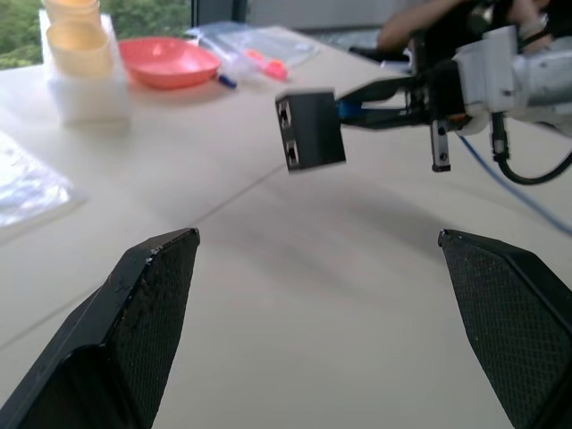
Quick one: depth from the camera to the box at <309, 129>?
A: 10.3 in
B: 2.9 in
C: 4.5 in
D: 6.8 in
A
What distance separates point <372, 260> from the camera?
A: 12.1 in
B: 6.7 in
A
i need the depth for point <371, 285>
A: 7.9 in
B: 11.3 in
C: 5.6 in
B
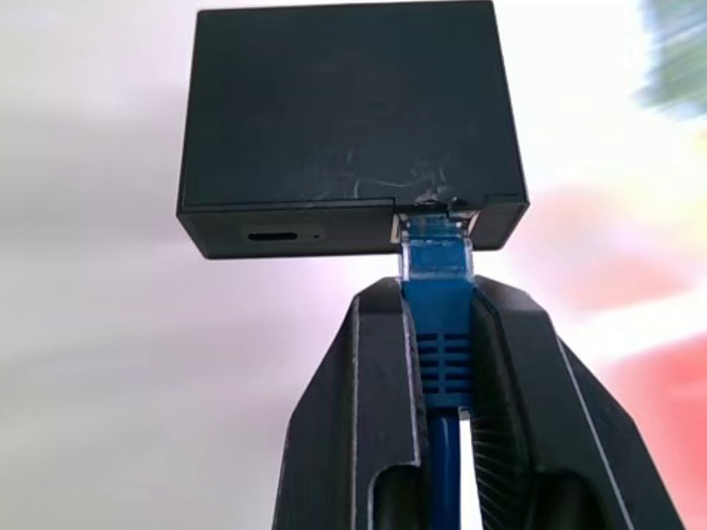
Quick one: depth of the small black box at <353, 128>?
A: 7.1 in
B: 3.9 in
B
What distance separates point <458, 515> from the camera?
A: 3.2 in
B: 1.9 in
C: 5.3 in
A
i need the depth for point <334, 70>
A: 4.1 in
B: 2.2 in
A
